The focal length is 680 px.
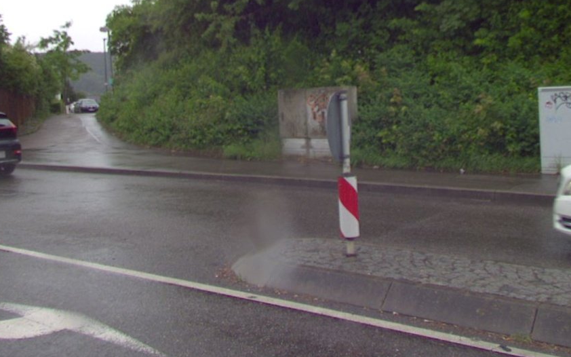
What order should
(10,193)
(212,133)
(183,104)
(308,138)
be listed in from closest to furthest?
(10,193) → (308,138) → (212,133) → (183,104)

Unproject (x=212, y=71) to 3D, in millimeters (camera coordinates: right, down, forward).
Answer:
(-2184, -3119, 20029)

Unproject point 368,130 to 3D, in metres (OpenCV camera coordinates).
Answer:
(1.74, -0.99, 14.31)

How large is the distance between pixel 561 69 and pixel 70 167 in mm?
10867

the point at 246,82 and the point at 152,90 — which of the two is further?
the point at 152,90

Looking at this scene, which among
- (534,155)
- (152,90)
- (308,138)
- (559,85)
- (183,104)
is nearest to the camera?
(534,155)

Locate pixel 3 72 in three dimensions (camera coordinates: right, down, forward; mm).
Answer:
(-9822, -3556, 22795)

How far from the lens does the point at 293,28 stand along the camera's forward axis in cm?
1887

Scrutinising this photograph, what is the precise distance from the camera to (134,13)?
103 feet

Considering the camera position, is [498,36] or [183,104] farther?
[183,104]

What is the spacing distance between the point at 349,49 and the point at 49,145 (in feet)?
25.4

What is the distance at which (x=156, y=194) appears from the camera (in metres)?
11.4

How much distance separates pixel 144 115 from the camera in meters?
20.5

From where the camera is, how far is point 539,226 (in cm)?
1275

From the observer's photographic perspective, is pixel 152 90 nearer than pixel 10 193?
No

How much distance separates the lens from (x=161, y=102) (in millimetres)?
20338

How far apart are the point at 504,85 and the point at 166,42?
17676 mm

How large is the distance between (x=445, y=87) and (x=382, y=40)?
239 cm

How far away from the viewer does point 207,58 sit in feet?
60.7

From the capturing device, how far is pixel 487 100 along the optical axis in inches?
530

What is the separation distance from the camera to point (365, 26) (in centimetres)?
1725

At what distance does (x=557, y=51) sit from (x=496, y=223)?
16.0 ft

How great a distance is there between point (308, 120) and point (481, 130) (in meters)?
3.97
